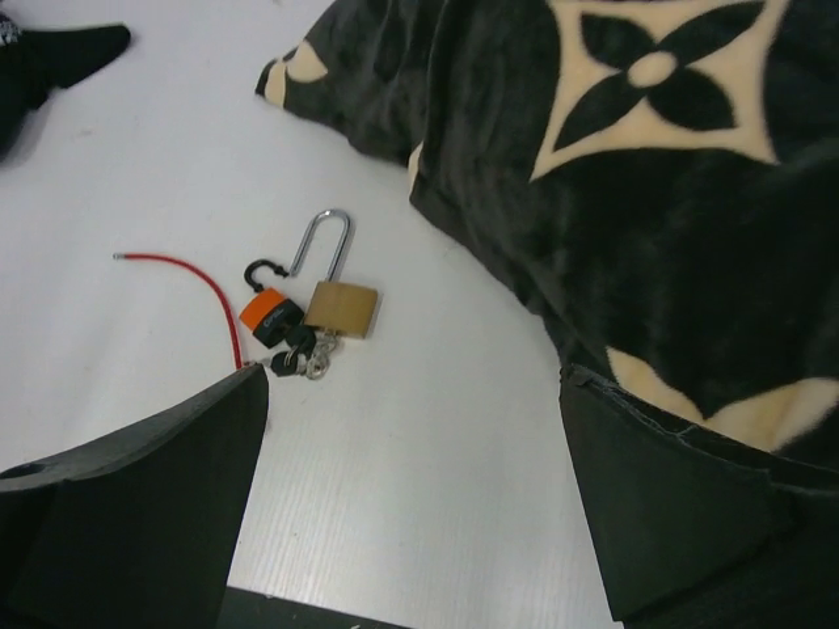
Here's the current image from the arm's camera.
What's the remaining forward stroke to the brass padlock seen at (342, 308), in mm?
Around 206 mm

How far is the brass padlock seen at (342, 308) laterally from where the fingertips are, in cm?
Left by 6.4 cm

